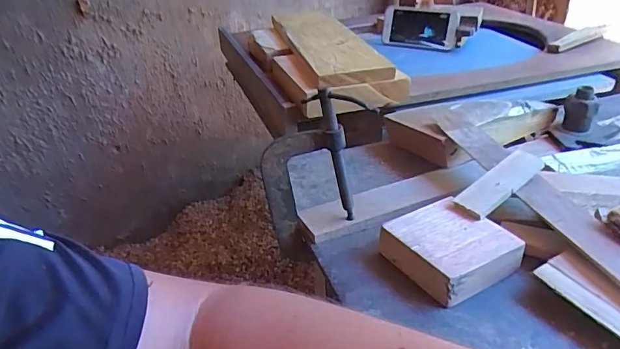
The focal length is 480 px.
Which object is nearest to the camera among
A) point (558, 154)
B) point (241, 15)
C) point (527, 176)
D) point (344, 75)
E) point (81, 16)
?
point (527, 176)

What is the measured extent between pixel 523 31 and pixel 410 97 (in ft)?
1.475

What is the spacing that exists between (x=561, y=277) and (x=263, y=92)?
523 mm

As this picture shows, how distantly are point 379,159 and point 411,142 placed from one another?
0.047 meters

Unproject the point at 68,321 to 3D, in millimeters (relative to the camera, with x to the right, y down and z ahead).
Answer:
(-112, 68, 221)

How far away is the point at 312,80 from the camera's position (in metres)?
0.663

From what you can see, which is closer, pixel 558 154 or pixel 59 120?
pixel 558 154

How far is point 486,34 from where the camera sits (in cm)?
100.1

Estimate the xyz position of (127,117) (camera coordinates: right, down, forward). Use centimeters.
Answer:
(-49.6, -15.5, 130.8)

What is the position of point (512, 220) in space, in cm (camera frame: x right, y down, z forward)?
(20.1, 4.6, 47.7)

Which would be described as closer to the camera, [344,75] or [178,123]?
[344,75]

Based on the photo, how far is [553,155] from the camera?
0.559 m

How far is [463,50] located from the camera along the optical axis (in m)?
0.984

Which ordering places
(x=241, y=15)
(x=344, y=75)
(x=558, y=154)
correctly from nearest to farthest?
1. (x=558, y=154)
2. (x=344, y=75)
3. (x=241, y=15)

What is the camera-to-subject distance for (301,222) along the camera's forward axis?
0.498 meters

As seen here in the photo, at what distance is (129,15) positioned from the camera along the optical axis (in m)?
1.184

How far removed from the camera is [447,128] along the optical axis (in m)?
0.567

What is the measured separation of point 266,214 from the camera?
141.8 centimetres

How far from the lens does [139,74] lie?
49.34 inches

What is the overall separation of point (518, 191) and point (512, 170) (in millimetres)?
24

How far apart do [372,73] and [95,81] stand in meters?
0.853

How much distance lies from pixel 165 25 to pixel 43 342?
113.3cm
